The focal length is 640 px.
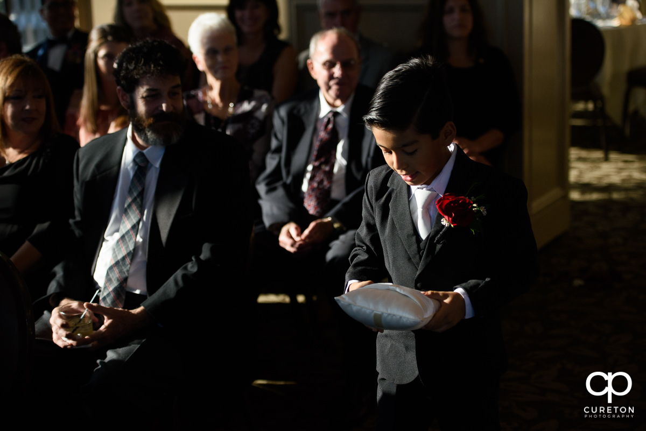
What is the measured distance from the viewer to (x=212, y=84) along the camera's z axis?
10.8 ft

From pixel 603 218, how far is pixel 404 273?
3831 mm

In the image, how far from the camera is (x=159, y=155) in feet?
7.22

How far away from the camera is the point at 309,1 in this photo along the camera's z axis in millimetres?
4266

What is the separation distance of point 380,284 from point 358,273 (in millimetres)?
200

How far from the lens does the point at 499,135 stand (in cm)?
351

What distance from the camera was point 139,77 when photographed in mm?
2154

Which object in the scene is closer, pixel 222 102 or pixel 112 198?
pixel 112 198

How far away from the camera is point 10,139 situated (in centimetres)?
257

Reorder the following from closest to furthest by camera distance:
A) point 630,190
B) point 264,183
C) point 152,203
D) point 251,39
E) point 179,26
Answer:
point 152,203
point 264,183
point 251,39
point 179,26
point 630,190

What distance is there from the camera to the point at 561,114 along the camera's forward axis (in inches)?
169

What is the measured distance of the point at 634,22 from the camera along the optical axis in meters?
7.60

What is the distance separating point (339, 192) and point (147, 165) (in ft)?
3.24

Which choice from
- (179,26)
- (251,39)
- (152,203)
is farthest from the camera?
(179,26)

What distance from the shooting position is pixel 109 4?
15.7ft

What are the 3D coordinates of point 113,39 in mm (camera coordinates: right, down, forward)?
(-1064, -893, 3248)

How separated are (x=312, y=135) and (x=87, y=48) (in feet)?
4.83

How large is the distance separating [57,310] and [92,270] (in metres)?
0.23

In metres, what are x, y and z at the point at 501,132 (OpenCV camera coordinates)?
(0.99, -0.46, 3.54)

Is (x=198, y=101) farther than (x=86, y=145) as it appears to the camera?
Yes

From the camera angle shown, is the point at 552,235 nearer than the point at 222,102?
No

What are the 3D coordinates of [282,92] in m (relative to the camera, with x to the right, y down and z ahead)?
(-0.23, -0.71, 3.70)

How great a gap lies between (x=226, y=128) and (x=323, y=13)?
3.25ft
